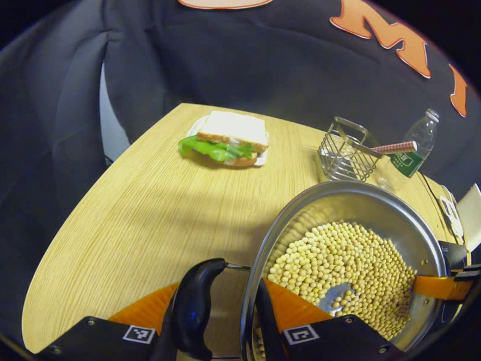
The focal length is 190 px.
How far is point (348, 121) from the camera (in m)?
0.26
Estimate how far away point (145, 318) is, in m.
0.08
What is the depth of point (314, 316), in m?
0.07
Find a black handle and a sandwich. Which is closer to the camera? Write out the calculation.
Black handle: at (191, 306), depth ~ 9.6 cm
Sandwich: at (229, 139), depth ~ 25.7 cm
Comparison: 9.6 < 25.7
Closer to the camera: black handle
